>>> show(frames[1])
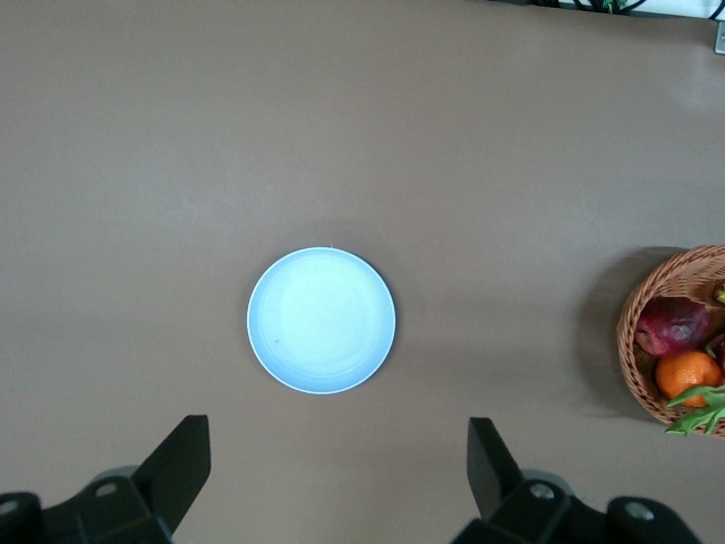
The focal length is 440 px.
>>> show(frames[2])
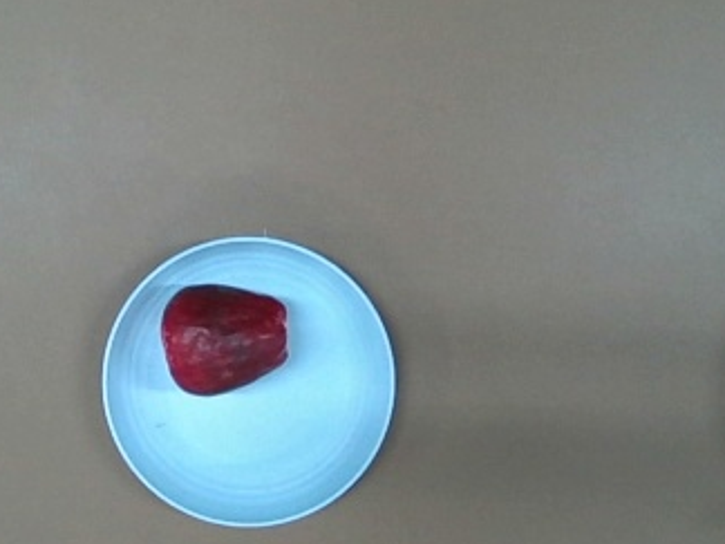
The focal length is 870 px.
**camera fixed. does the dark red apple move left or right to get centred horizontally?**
right

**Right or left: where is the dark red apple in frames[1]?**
right

